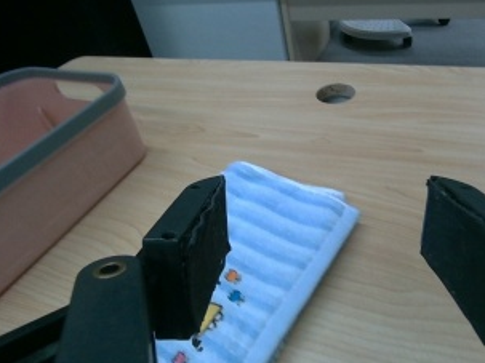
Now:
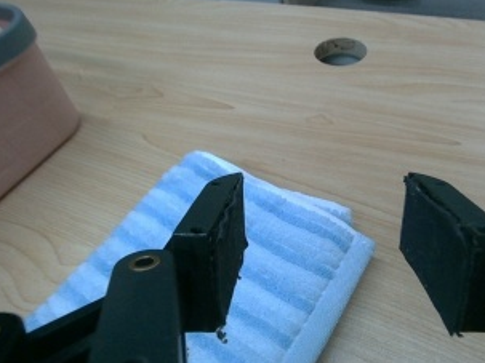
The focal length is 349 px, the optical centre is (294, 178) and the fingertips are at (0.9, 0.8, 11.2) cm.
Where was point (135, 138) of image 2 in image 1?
[187, 160]
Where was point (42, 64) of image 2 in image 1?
[127, 112]
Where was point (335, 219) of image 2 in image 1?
[332, 198]
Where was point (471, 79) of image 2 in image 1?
[432, 107]
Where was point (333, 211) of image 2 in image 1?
[332, 193]
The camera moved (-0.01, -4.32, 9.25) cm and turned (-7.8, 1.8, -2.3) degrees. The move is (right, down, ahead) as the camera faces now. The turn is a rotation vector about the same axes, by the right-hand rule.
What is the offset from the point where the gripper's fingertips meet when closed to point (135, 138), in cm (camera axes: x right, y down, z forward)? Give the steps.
Same point in image 1: (187, 160)
Lens distortion: small
Without the rotation = (187, 160) rotated by (7.8, -1.8, 2.3) degrees = (175, 107)
Parallax in x = 175 - 135 = 40 px
Pixels from centre = 175 - 294 = -119 px
Depth = (focal length × move right - pixels from centre × move ahead) / parallax = (349 × (-0.01) - (-119) × 9.25) / 40 = (-3.49 - (-1100.75)) / 40 = 1097.26 / 40 = 27.4 cm
Right of the camera ≈ -12.7 cm
Down from the camera ≈ -3.2 cm
From the fingertips = (right, down, depth) - fingertips = (-12.7, -3.2, 27.4) - (0.9, 0.8, 11.2) = (-13.6, -4.0, 16.2) cm
If I closed now, would that point be between the fingertips? no
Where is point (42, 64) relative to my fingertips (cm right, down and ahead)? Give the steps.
Same point in image 1: (127, 112)
Lens distortion: small
Without the rotation = (127, 112) rotated by (7.8, -1.8, 2.3) degrees = (111, 52)
Parallax in x = 111 - 42 = 69 px
Pixels from centre = 111 - 294 = -183 px
Depth = (focal length × move right - pixels from centre × move ahead) / parallax = (349 × (-0.01) - (-183) × 9.25) / 69 = (-3.49 - (-1692.75)) / 69 = 1689.26 / 69 = 24.5 cm
Right of the camera ≈ -17.9 cm
Down from the camera ≈ -8.1 cm
From the fingertips = (right, down, depth) - fingertips = (-17.9, -8.1, 24.5) - (0.9, 0.8, 11.2) = (-18.8, -8.9, 13.3) cm
If I closed now, would that point be between the fingertips? no
